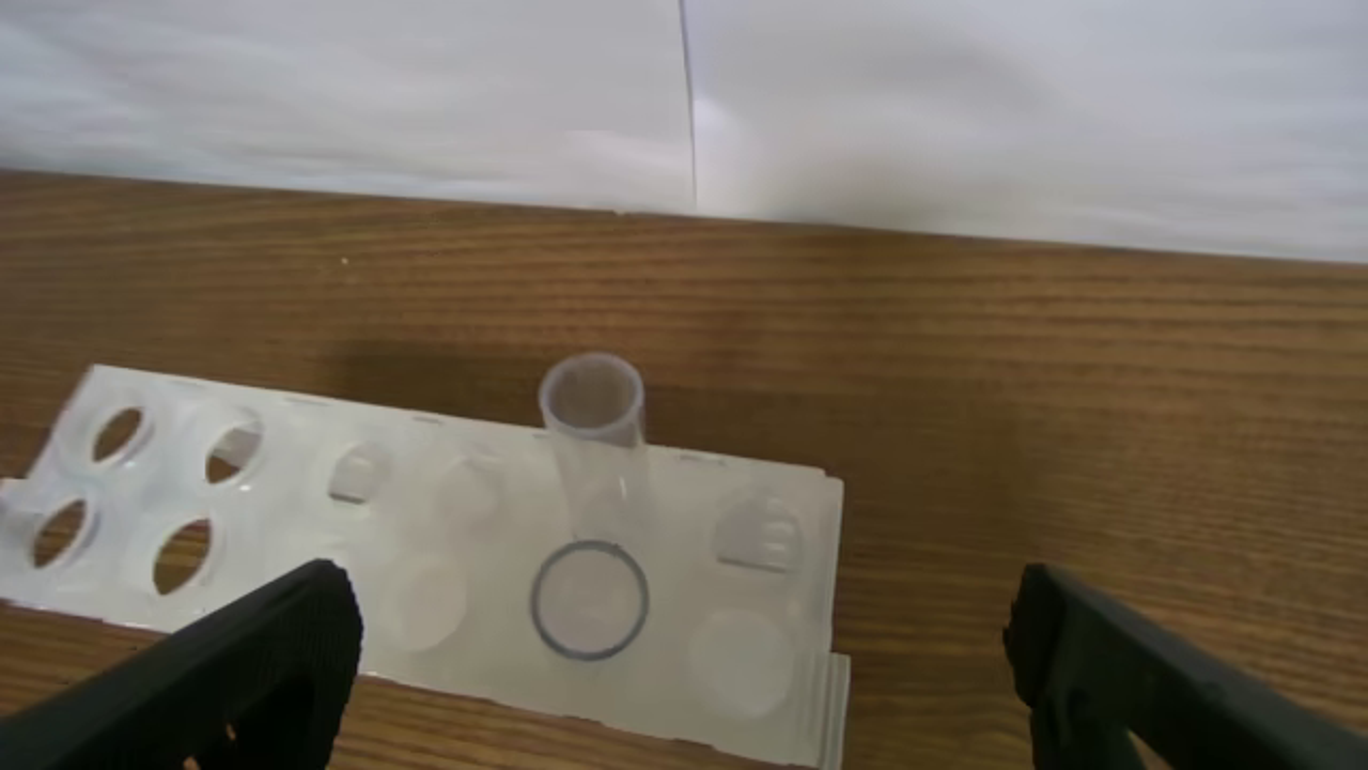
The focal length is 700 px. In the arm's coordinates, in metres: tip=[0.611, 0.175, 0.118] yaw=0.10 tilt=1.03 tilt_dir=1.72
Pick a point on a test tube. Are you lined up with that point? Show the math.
Test tube: pixel (593, 460)
Spot straight below the gripper: (698, 656)
Error right in the picture ≈ -0.021 m
Error up in the picture ≈ 0.036 m
Picture right, in the arm's axes = (cos(yaw), sin(yaw)) = (cos(0.10), sin(0.10)) = (0.995, 0.100)
Picture up, in the arm's axes = (-sin(yaw), cos(yaw)) = (-0.100, 0.995)
Move = error right * picture right + error up * picture up = -0.021 * (0.995, 0.100) + 0.036 * (-0.100, 0.995) = (-0.024, 0.034) m
Goal = tip + move = (0.611, 0.175) + (-0.024, 0.034) = (0.587, 0.209) m
Distance to move = sqrt((-0.024)^2 + 0.034^2) = 0.042 m
Lined up (within 0.02 m)? 0.042 >= 0.02, so no
